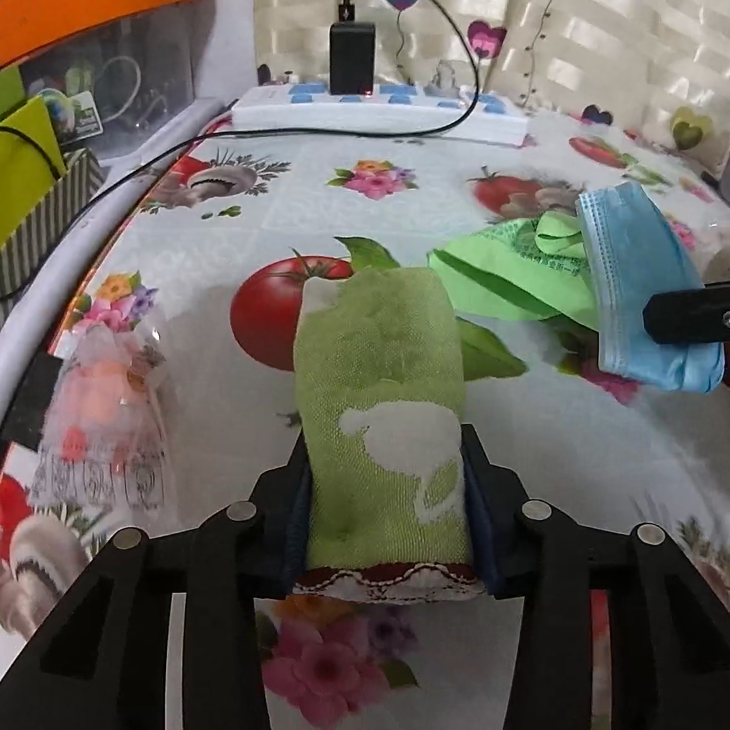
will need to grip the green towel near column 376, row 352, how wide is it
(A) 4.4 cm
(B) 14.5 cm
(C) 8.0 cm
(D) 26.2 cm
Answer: (A) 4.4 cm
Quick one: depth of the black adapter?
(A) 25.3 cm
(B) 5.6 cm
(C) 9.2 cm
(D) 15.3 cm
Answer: (A) 25.3 cm
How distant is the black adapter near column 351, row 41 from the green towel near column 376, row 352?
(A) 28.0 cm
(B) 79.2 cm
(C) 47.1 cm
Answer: (A) 28.0 cm
